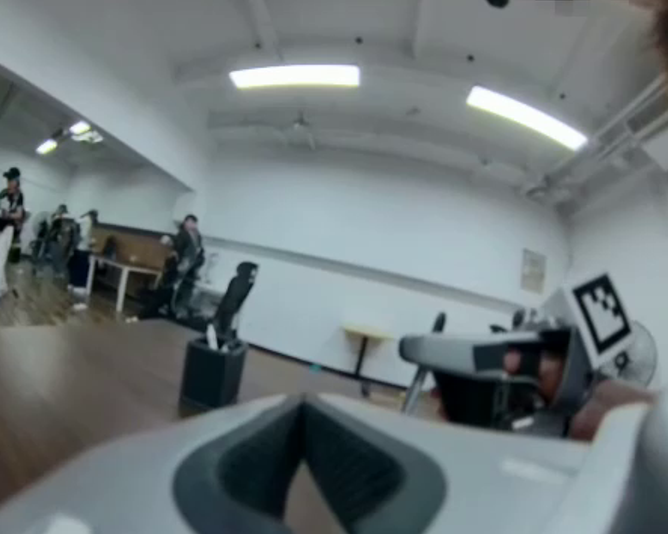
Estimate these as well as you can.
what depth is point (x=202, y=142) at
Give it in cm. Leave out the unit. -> 297.2
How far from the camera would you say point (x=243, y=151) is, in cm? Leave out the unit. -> 330.4
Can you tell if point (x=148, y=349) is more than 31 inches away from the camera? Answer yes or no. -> no
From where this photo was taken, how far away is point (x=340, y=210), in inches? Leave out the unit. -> 119.9
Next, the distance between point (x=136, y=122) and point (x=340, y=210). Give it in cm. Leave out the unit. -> 277.0
